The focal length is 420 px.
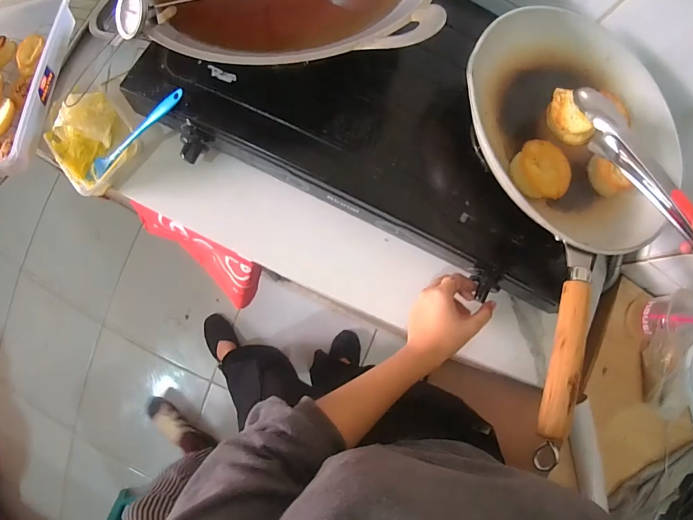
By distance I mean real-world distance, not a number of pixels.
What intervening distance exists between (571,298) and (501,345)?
0.215 metres

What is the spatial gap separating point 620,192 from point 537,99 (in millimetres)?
162

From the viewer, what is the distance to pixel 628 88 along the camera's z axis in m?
0.433

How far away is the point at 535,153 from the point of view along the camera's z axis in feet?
1.343

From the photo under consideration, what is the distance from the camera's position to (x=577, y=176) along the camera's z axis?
17.91 inches

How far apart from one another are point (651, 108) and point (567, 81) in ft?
0.402

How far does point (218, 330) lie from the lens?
1.184 metres

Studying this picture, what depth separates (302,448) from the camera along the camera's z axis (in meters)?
0.307

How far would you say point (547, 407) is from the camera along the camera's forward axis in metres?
0.327

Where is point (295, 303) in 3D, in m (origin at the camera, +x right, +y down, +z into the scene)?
(-0.151, 0.125, 1.223)

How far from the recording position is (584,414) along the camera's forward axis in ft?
1.683

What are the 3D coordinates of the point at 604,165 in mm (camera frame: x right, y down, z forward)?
(304, -117, 424)

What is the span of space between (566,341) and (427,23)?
1.054 feet

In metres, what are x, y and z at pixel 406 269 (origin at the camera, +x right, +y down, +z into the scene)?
(0.077, 0.012, 0.536)

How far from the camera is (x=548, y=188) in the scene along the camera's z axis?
41.4 centimetres

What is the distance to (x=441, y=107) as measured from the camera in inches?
20.78
